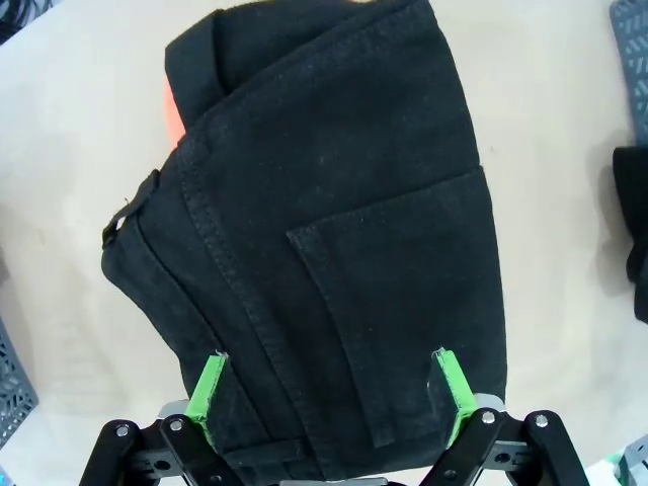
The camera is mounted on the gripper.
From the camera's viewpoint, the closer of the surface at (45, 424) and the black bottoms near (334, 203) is the black bottoms near (334, 203).
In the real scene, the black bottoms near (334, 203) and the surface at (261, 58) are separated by 0.067 m, point to point.
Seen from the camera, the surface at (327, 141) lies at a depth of 0.138 m.
